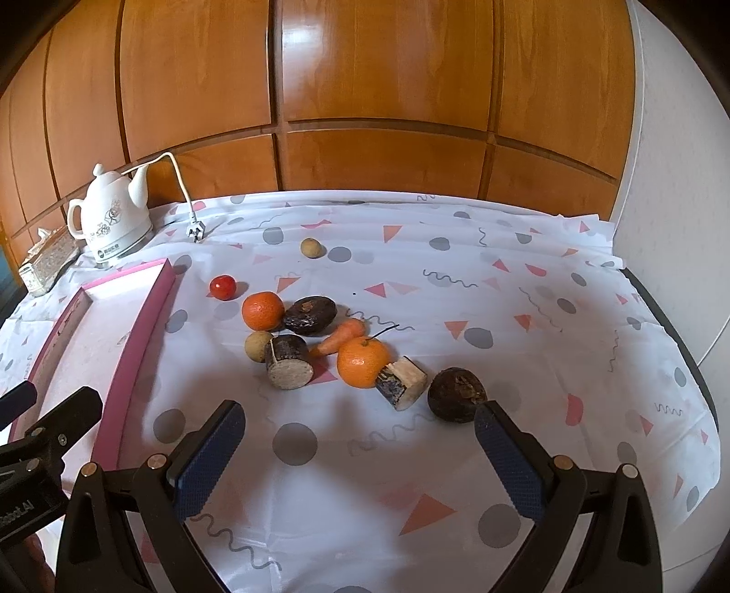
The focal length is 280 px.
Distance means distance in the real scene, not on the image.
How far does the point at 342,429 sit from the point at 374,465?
1.34 inches

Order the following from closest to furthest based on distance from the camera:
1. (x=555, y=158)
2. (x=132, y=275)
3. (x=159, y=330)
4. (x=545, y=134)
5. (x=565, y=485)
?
(x=565, y=485), (x=159, y=330), (x=132, y=275), (x=545, y=134), (x=555, y=158)

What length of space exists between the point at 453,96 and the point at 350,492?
1.786 feet

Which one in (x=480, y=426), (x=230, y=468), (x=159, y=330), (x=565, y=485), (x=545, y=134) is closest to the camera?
(x=565, y=485)

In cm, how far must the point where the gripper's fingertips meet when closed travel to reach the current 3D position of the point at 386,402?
7.4

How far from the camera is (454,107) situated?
0.358m

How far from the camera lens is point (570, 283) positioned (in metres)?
0.323

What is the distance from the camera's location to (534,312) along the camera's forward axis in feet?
0.902

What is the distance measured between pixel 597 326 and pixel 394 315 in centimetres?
26.5

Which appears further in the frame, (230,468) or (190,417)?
(190,417)

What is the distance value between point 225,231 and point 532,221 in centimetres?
55.1

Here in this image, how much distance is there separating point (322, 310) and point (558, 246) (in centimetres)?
38.0

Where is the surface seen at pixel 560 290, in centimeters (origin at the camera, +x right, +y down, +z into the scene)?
(27.6, -3.8, 31.0)

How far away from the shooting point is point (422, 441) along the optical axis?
17.3 cm

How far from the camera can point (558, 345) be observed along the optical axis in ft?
0.776

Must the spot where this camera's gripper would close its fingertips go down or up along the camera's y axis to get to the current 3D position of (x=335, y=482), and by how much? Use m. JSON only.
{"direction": "down", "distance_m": 0.064}

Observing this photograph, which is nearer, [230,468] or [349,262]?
[230,468]

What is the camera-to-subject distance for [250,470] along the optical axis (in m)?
0.151

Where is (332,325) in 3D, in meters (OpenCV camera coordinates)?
(-0.023, 0.006, 0.258)

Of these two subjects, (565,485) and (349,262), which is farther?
(349,262)

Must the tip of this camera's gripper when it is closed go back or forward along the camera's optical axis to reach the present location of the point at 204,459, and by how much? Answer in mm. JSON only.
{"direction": "back", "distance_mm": 59}

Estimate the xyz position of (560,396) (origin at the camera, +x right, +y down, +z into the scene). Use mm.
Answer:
(176, 68, 191)

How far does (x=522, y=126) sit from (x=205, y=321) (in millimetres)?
584

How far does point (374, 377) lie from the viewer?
0.636 ft

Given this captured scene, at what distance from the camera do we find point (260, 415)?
0.602 feet

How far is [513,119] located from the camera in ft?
1.153

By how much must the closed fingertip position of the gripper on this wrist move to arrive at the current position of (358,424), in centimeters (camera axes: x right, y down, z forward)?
(-0.1, 3.7, 5.4)
